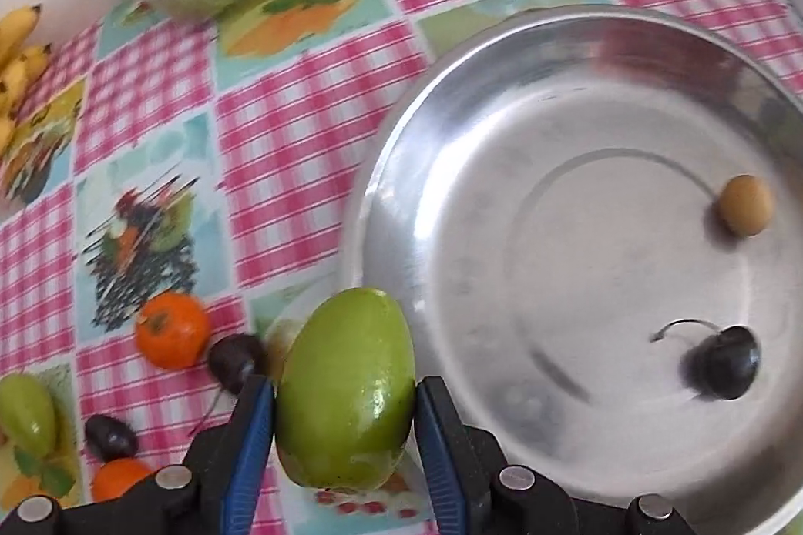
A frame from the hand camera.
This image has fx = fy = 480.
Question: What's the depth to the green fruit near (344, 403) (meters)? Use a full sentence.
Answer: The green fruit near (344, 403) lies at roughly 0.109m from the camera.

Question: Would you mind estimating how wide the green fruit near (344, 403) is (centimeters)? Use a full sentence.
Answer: The green fruit near (344, 403) measures 3.4cm across.

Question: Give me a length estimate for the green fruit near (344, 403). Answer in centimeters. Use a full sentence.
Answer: At its longest, the green fruit near (344, 403) measures roughly 5.2cm.

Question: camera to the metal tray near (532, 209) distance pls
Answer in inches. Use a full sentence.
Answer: The z-distance from the camera to the metal tray near (532, 209) is 7.5in.

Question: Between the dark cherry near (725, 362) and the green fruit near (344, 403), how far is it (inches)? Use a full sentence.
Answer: Measured in 3D, the distance from the green fruit near (344, 403) to the dark cherry near (725, 362) is 5.6in.

